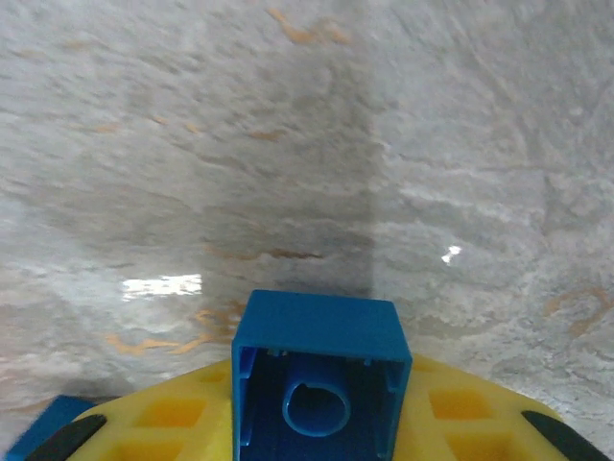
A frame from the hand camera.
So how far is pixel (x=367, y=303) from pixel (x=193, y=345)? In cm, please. Around 4.8 cm.
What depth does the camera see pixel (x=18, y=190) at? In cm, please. Around 8.6 cm.
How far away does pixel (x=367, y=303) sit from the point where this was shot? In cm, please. Around 8.3 cm.
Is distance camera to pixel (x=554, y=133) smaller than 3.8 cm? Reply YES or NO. NO.
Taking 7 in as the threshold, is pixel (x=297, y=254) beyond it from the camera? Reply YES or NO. NO.
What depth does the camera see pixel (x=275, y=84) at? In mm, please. Around 76 mm.
